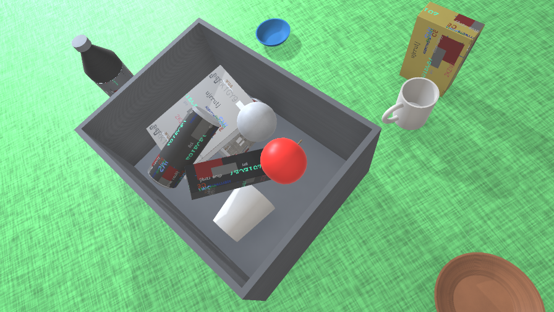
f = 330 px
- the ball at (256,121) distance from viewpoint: 51.8 centimetres
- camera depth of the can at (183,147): 50.7 centimetres
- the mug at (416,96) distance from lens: 65.1 centimetres
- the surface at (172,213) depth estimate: 52.4 centimetres
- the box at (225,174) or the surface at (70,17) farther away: the surface at (70,17)
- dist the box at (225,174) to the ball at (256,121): 9.7 centimetres
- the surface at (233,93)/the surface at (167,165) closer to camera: the surface at (167,165)
